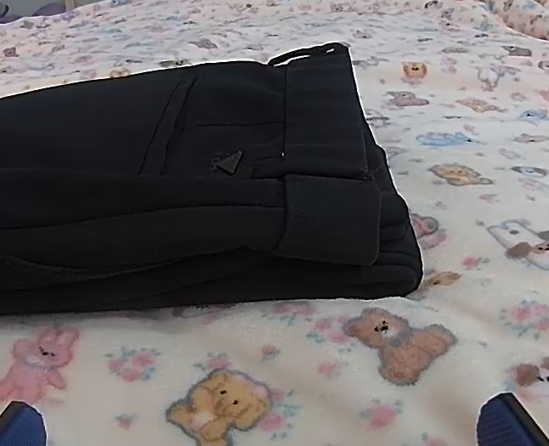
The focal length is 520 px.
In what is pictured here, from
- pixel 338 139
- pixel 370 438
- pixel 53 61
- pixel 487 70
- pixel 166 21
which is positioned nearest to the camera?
pixel 370 438

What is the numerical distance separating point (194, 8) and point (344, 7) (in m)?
0.33

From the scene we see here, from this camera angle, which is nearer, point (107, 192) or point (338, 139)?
point (107, 192)

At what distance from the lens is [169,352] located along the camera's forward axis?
0.19 meters

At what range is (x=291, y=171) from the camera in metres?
0.24

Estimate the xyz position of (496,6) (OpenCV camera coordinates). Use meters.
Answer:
(0.445, -0.439, 0.921)

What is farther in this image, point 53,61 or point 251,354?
point 53,61

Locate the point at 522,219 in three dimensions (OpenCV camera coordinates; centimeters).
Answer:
(13.3, -0.3, 25.9)

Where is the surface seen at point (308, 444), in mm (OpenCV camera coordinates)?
(11, 70, 156)

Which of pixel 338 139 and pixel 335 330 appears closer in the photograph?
pixel 335 330

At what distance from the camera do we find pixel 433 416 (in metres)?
0.16

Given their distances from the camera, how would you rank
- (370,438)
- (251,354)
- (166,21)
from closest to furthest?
(370,438) → (251,354) → (166,21)

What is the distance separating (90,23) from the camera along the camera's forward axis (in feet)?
3.33

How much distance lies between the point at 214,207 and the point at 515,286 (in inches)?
5.32

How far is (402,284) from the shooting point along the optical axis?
8.70 inches

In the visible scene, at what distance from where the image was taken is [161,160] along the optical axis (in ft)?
0.89

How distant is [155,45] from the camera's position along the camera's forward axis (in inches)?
30.55

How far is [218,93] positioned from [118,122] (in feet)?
0.21

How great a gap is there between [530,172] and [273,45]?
42.9 cm

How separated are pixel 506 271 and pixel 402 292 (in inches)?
2.07

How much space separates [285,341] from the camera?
0.19 m

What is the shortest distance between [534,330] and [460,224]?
89mm

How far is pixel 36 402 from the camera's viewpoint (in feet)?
0.54
